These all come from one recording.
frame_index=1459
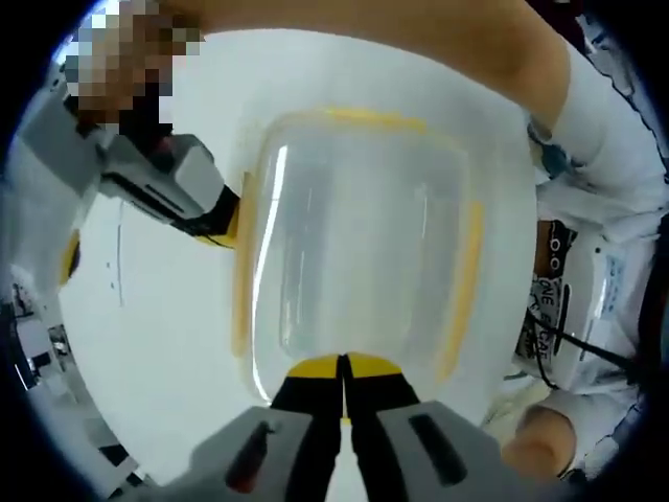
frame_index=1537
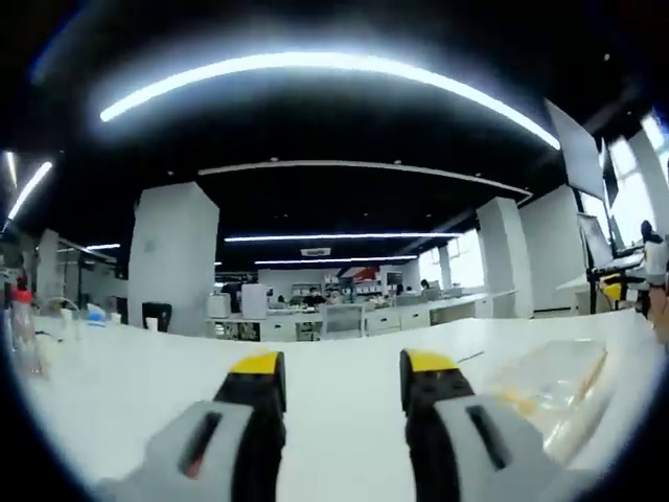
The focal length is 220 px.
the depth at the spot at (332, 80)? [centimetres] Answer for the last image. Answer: It's 158.8 centimeters away.
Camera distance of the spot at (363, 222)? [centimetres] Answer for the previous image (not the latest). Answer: The camera is 19.9 centimeters from the spot at (363, 222).
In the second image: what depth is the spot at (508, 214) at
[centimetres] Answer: About 345.8 centimeters.
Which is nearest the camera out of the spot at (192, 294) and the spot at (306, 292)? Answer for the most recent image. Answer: It looks like the spot at (192, 294) is nearer.
